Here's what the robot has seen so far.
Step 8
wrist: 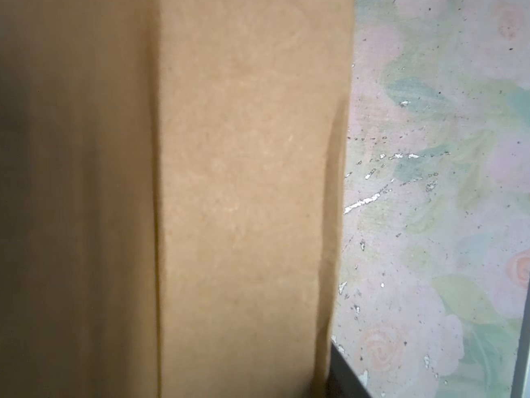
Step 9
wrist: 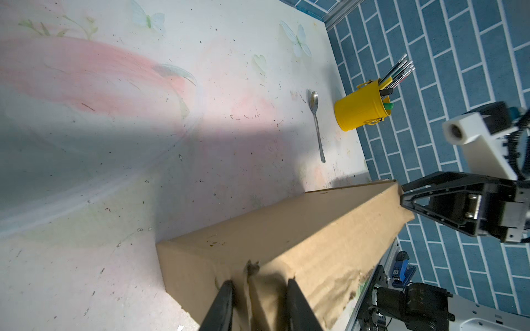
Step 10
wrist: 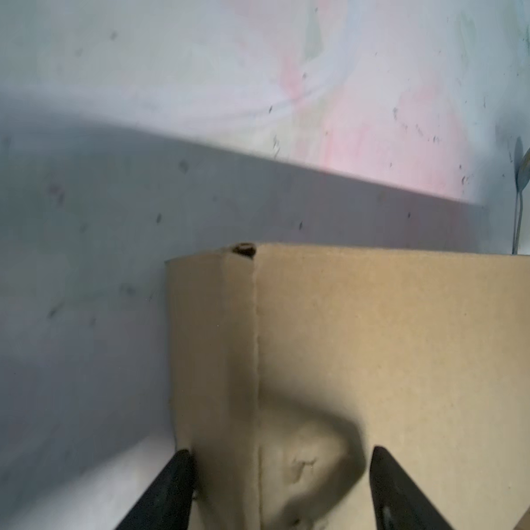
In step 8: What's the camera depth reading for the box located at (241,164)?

The camera is 6.0 centimetres from the box located at (241,164).

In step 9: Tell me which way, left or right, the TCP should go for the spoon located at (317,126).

That's right.

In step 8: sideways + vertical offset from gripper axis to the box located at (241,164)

Roughly 0.1 centimetres right and 6.3 centimetres up.

